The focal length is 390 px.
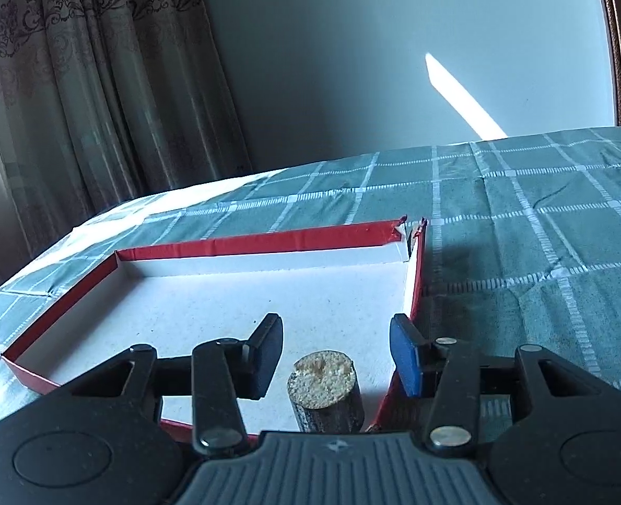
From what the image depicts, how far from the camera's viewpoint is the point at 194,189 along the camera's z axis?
2.289 feet

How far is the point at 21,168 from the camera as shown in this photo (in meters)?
0.783

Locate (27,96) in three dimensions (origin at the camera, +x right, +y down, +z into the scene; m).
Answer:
(-0.771, -0.400, 0.784)

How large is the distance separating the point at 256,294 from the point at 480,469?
0.273 meters

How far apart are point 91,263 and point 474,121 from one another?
37.68 inches

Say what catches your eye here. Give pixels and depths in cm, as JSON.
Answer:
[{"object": "red tray", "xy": [215, 250], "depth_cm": 35.6}]

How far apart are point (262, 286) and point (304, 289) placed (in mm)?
40

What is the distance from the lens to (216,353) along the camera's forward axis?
91 mm

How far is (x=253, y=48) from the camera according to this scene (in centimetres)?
118.1

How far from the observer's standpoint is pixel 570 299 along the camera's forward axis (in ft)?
0.675

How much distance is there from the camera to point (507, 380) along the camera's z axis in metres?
0.082

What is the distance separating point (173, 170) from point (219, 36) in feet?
1.764

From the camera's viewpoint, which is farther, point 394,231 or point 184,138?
point 184,138

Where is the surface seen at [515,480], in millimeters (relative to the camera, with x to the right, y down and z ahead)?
(29, 34, 44)

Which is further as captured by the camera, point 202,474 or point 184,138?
point 184,138

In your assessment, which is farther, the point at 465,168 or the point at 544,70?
the point at 544,70

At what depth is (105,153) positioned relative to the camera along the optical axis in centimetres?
91.7

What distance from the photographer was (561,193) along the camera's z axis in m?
0.329
